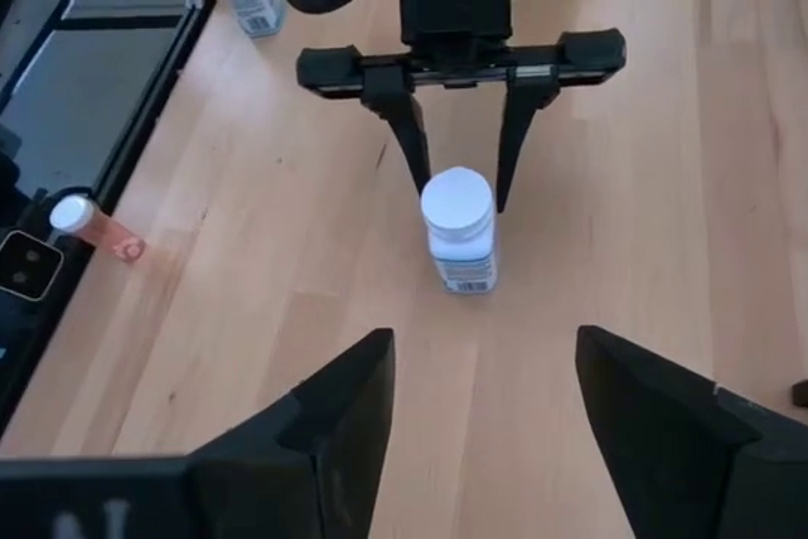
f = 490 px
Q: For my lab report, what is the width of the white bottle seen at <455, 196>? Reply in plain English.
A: The white bottle seen at <455, 196> measures 3.7 centimetres across.
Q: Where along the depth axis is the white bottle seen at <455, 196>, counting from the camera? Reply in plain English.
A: The white bottle seen at <455, 196> is at a depth of 26.5 centimetres.
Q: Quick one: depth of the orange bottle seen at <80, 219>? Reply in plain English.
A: Along the camera's viewing axis, the orange bottle seen at <80, 219> is 33.8 centimetres out.
